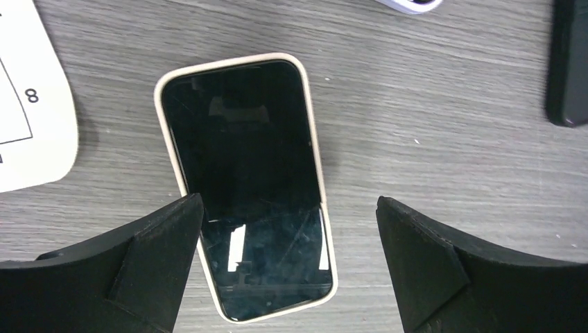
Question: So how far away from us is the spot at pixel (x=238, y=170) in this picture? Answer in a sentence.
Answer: Seen from the camera, the spot at pixel (x=238, y=170) lies at a depth of 15.7 cm.

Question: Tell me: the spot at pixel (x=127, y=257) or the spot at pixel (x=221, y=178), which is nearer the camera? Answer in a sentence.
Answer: Looking at the spot at pixel (x=127, y=257) and the spot at pixel (x=221, y=178), the camera sits closer to the spot at pixel (x=127, y=257).

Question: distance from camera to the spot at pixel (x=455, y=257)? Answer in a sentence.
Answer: In this image, the depth of the spot at pixel (x=455, y=257) is roughly 7.8 cm.

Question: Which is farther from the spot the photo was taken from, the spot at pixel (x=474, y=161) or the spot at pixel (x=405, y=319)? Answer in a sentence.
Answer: Between the spot at pixel (x=474, y=161) and the spot at pixel (x=405, y=319), the one lying at greater depth is the spot at pixel (x=474, y=161).

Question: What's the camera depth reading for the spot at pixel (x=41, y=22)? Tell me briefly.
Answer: The spot at pixel (x=41, y=22) sits 13.4 cm from the camera.

